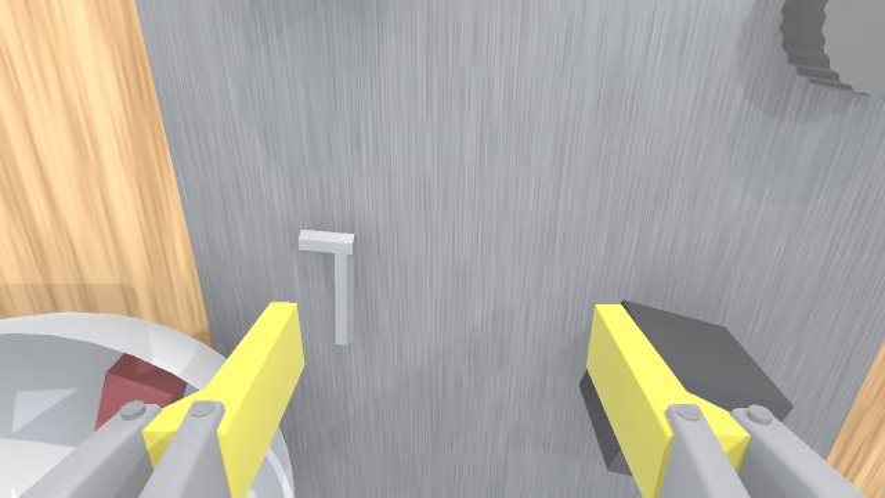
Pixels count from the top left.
Operator question: is the hex key on the right of the gripper? (yes/no)
=> No
Forward gap along the gripper's pointing direction between gripper tips and the bowl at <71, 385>?
=> Close to 4.1 cm.
How far must I push the gripper forward so the fingertips line up with the hex key?
=> Roughly 3.4 cm.
Gripper pointing at the spot at <682, 340> with under 4 cm of offset from its axis? (yes/no)
=> No
From the wrist camera view, how far is the spot at <768, 116> from the fingertips?
=> Around 13.1 cm, I'd say.
